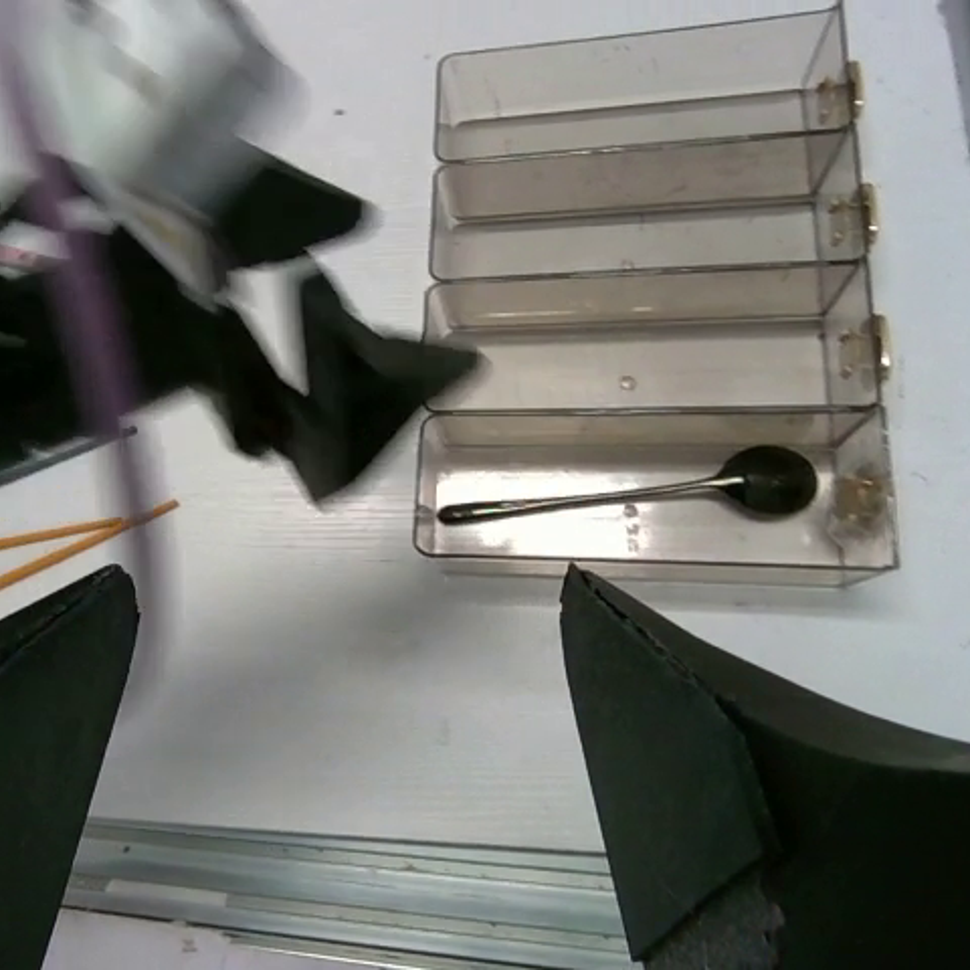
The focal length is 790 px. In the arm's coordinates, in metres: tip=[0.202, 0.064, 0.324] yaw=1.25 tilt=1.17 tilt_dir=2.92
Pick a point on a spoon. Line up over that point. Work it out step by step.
Spoon: pixel (768, 479)
Spot straight below the gripper: (492, 672)
Gap right in the image ≈ 0.154 m
Gap up in the image ≈ 0.103 m
Image right, in the arm's axes = (cos(yaw), sin(yaw)) = (cos(1.25), sin(1.25)) = (0.315, 0.949)
Image up, in the arm's axes = (-sin(yaw), cos(yaw)) = (-0.949, 0.315)
Move = gap right × image right + gap up × image up = 0.154 × (0.315, 0.949) + 0.103 × (-0.949, 0.315) = (-0.049, 0.179) m
New position = tip + move = (0.202, 0.064) + (-0.049, 0.179) = (0.153, 0.243) m
Distance to move = √((-0.049)² + 0.179²) = 0.186 m
Lined up to begin with (within 0.02 m)? 0.186 ≥ 0.02, so no
